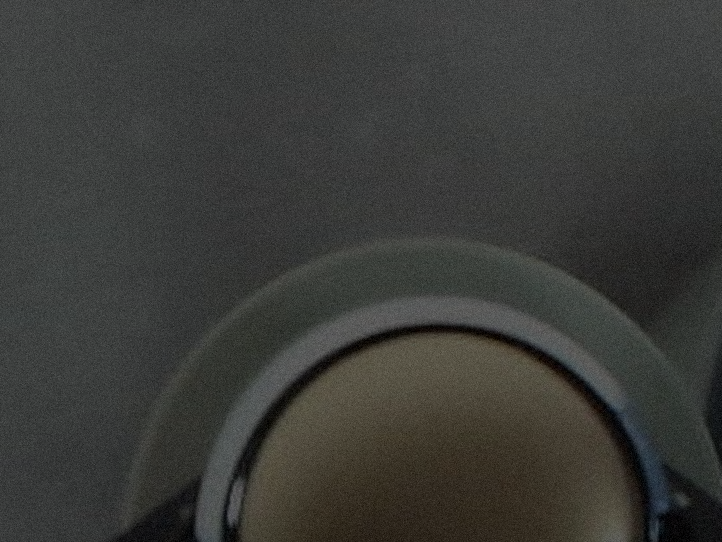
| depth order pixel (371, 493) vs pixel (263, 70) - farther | pixel (263, 70) |
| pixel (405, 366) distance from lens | 10.9 cm |
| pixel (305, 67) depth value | 48.5 cm |
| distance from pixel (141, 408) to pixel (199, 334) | 3.4 cm |
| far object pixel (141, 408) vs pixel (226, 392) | pixel (141, 408) |
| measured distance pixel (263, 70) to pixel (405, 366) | 39.0 cm |
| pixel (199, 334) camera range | 45.1 cm |
